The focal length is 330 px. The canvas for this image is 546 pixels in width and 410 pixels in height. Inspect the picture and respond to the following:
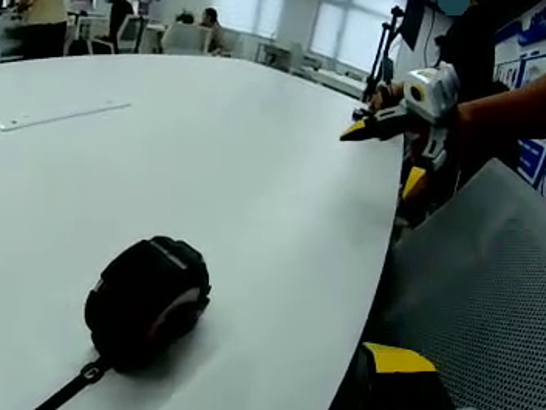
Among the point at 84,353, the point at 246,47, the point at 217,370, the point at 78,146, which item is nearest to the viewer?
the point at 84,353

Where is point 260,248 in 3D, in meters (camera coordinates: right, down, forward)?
(-0.013, 0.047, 0.360)

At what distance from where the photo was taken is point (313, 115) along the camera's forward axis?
0.959 m

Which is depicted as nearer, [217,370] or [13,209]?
[217,370]

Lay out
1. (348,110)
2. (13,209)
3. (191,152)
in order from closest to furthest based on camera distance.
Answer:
(13,209)
(191,152)
(348,110)

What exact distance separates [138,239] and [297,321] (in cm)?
17.5

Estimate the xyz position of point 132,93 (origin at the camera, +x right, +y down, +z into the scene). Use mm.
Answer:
(-323, -267, 694)

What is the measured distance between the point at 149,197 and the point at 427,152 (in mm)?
381

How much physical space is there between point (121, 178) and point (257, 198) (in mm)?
183

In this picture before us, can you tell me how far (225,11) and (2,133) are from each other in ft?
22.336

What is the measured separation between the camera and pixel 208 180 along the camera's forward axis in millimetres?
447

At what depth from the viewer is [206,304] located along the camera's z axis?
23.1 centimetres

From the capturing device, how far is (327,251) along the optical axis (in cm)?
39.4

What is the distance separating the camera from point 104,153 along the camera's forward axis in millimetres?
425

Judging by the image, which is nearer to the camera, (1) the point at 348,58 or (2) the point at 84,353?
(2) the point at 84,353

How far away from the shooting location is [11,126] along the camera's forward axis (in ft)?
1.347

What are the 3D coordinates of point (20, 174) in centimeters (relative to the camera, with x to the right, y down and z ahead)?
(-31.0, -3.8, 32.1)

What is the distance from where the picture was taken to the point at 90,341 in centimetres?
19.9

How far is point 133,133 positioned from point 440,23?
4890mm

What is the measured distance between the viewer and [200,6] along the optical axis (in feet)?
19.860

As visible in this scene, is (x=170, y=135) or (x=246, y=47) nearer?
(x=170, y=135)

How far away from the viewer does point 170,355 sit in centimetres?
21.8

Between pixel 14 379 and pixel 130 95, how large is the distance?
67.9 centimetres
